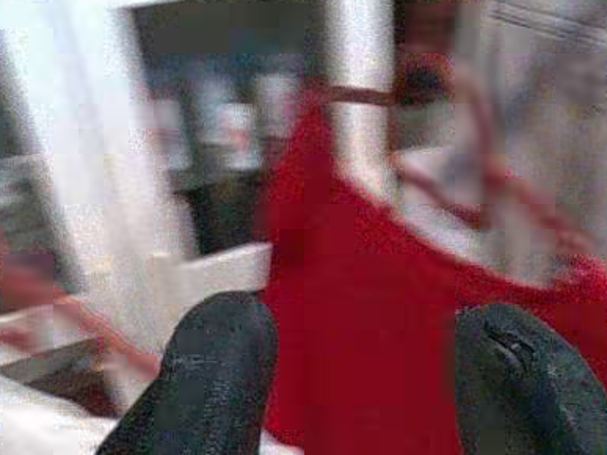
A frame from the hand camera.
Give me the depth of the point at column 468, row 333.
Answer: Roughly 0.091 m from the viewpoint.
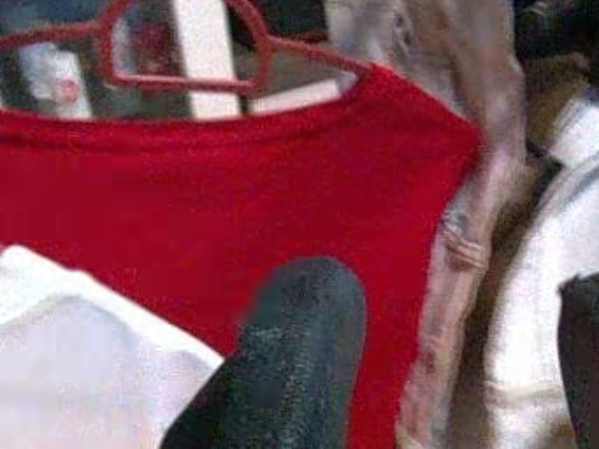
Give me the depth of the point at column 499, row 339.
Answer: Roughly 0.360 m from the viewpoint.
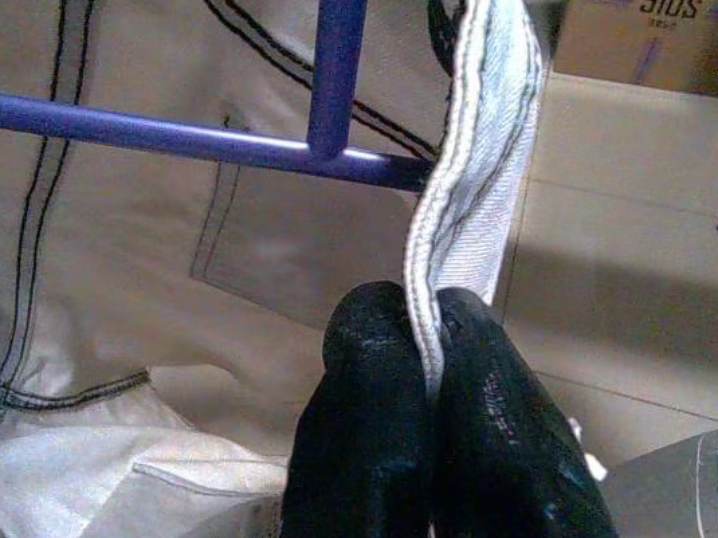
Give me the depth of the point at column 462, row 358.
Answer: Roughly 0.070 m from the viewpoint.
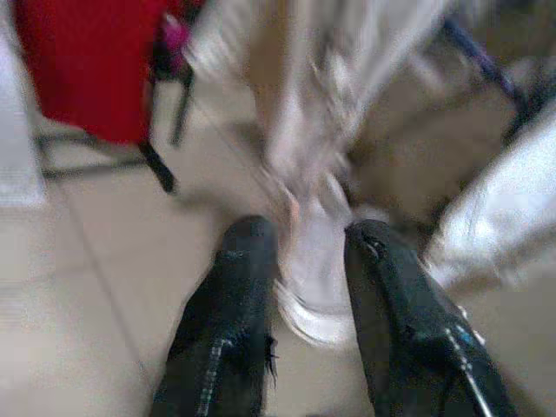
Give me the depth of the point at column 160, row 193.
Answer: Roughly 0.974 m from the viewpoint.
